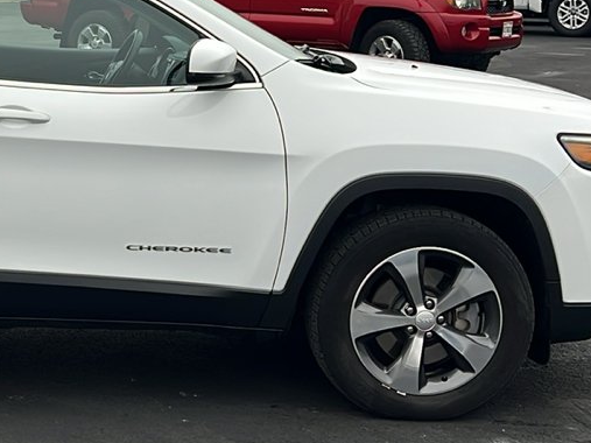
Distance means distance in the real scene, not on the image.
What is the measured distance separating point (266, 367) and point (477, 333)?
96 cm

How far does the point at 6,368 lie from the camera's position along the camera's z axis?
5.83 m

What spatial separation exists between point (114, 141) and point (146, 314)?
62 cm

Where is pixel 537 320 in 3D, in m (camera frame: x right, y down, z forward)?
(0.85, 0.35, 5.59)

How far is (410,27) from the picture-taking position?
55.8 feet

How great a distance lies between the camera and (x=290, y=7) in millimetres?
17335

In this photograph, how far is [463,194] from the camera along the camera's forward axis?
545cm

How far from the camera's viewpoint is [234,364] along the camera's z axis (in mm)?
6036

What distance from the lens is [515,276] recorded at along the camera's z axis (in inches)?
211

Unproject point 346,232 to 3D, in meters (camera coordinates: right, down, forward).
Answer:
(0.17, 0.04, 5.32)

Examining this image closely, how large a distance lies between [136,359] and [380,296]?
1187mm

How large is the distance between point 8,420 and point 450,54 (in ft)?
41.2

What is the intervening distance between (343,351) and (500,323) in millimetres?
550

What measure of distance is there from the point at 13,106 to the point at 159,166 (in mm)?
535

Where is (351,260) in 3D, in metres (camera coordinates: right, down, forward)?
(0.19, 0.13, 5.28)

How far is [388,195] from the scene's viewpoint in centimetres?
539

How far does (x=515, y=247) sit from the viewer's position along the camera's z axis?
5.63 meters

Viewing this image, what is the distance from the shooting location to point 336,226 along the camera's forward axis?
17.6 feet
